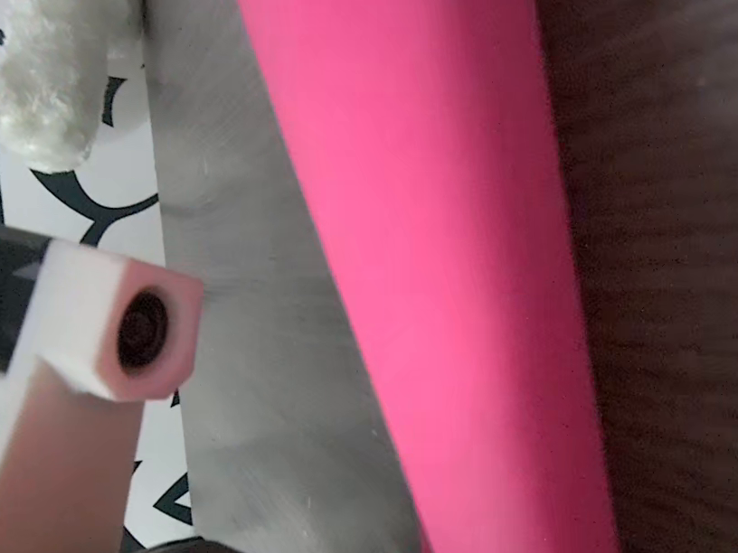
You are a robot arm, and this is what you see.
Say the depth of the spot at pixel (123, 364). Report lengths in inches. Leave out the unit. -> 5.8
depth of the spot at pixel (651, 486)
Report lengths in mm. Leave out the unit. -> 77
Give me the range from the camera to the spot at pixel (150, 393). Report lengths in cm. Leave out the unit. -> 15.2
